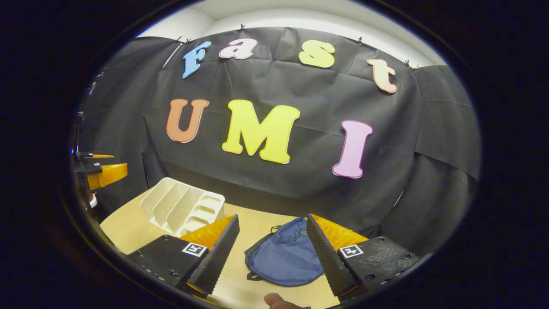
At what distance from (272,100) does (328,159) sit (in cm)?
38.1

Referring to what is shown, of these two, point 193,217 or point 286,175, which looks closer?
point 193,217

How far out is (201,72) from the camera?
54.1 cm

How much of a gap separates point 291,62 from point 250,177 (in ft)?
2.195

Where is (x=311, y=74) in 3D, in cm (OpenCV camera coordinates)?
(18.0, -47.4, 48.9)

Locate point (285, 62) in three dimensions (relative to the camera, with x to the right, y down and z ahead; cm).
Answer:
(6.7, -56.6, 48.7)

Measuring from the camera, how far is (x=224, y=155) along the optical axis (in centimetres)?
67.6

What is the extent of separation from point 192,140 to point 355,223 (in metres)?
1.063

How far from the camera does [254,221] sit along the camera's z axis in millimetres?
667

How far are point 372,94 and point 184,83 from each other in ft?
3.207

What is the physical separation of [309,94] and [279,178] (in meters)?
0.454

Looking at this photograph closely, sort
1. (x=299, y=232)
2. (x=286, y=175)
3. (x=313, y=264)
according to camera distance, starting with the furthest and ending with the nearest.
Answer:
(x=286, y=175), (x=299, y=232), (x=313, y=264)

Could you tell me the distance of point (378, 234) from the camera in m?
0.584

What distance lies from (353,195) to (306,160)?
0.317 metres

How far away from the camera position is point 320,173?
0.603 metres

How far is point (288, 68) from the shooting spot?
0.497 meters

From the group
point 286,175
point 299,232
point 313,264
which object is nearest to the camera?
point 313,264

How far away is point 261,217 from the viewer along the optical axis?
70.8 cm

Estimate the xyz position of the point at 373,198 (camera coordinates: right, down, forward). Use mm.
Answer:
(542, 185, 593)

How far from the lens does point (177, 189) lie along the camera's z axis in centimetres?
56.3

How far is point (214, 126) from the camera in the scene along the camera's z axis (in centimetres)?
64.3

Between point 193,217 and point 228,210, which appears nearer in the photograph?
point 193,217
